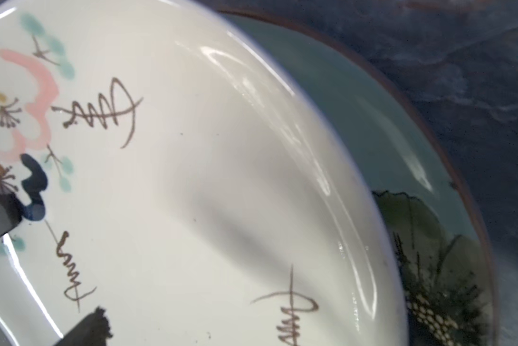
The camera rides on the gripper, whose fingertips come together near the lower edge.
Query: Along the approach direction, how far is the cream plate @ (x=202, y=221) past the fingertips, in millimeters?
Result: 45
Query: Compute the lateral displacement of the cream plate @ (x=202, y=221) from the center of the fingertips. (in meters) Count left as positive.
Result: 0.017
